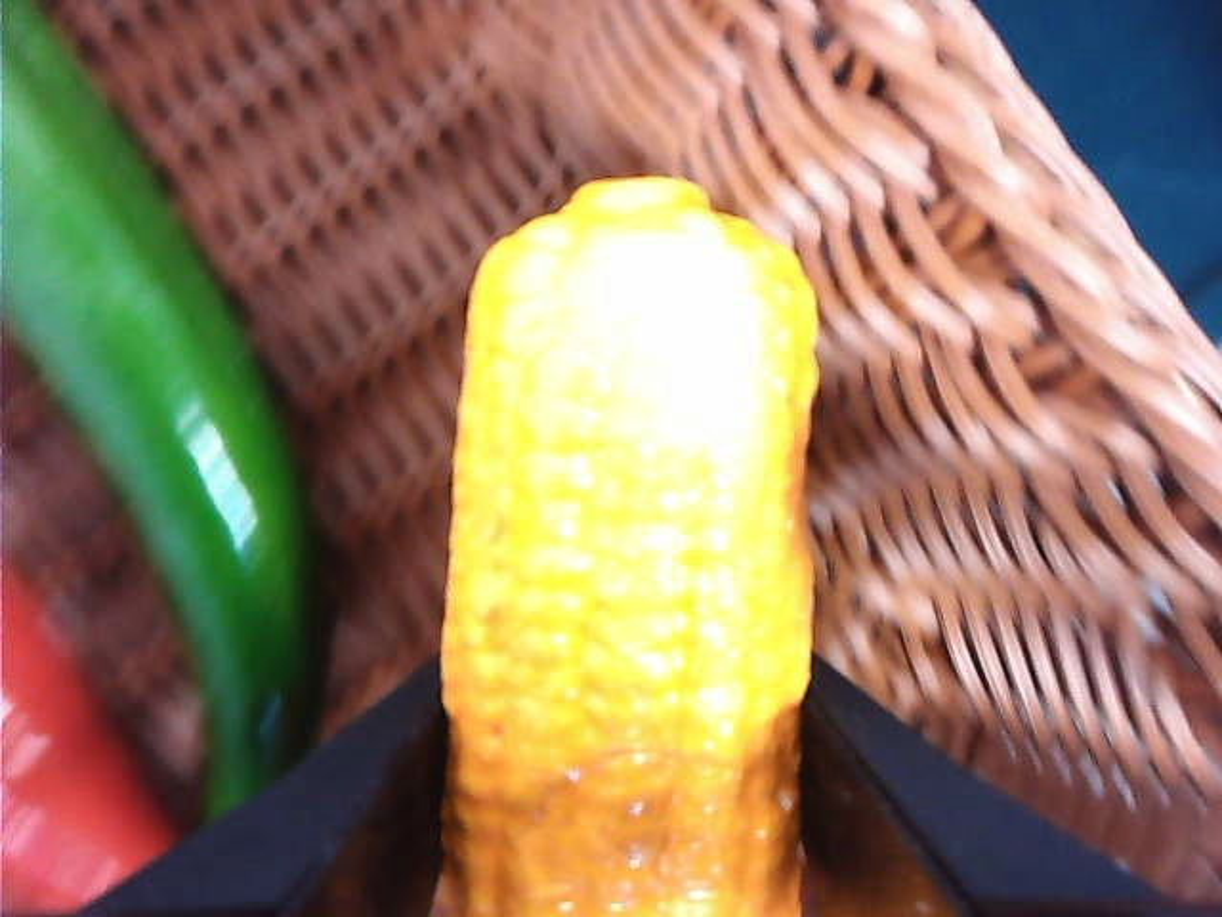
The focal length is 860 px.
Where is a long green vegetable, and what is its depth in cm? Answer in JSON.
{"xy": [172, 442], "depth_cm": 11.4}
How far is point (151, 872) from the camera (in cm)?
7.1
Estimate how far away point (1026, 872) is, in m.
0.069
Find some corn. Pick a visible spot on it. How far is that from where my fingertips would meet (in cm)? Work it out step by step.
Where the fingertips would meet: at (632, 668), depth ≈ 12.3 cm
Corn: at (631, 554), depth ≈ 8.3 cm
Ahead = object depth - fingertip depth = 8.3 - 12.3 = -4.0 cm
Right of the fingertips ≈ 0.0 cm
Down from the fingertips ≈ -2.0 cm
Total distance = √(ahead² + right² + down²) = √((-4.0)² + 0.0² + (-2.0)²) = 4.5 cm
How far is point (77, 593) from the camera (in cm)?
13.4
